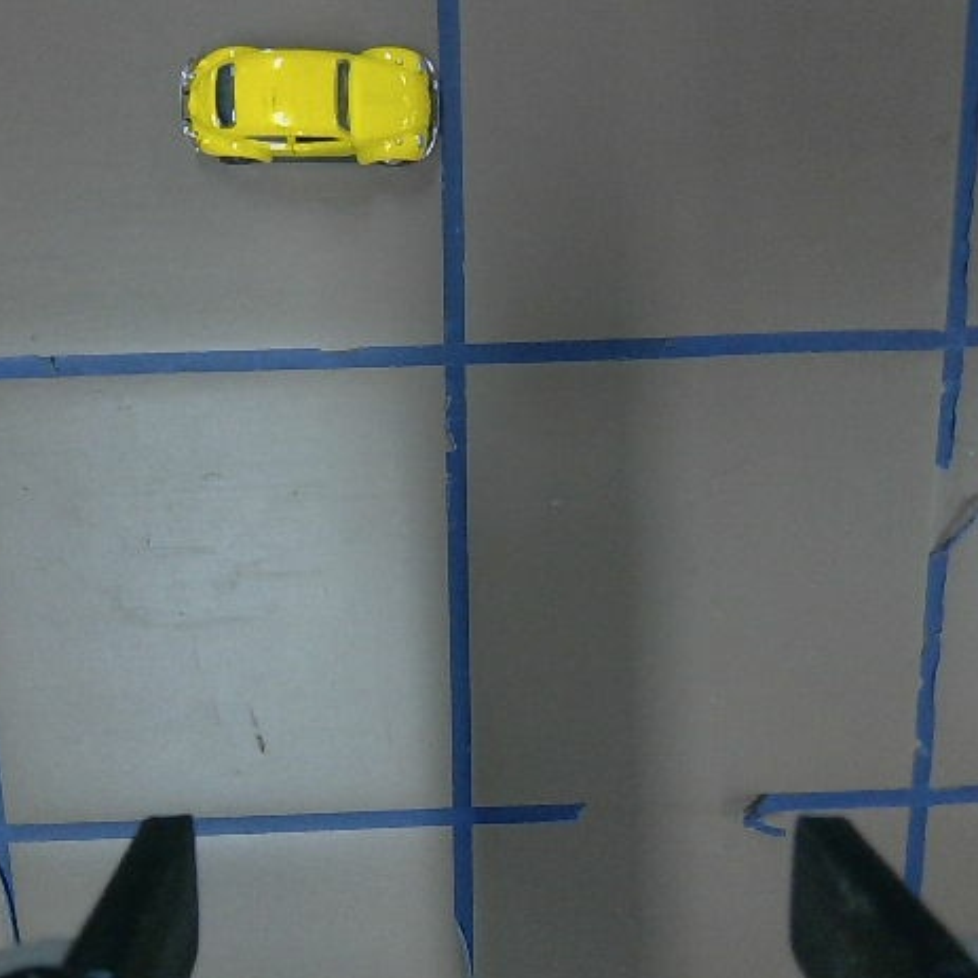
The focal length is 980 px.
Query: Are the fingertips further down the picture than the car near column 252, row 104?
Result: Yes
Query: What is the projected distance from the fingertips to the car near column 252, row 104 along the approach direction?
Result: Approx. 280 mm
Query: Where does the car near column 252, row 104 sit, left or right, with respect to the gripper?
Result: Left
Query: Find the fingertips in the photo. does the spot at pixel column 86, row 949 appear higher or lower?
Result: Lower
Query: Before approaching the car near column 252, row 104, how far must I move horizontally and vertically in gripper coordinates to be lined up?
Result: Left: 82 mm, up: 191 mm
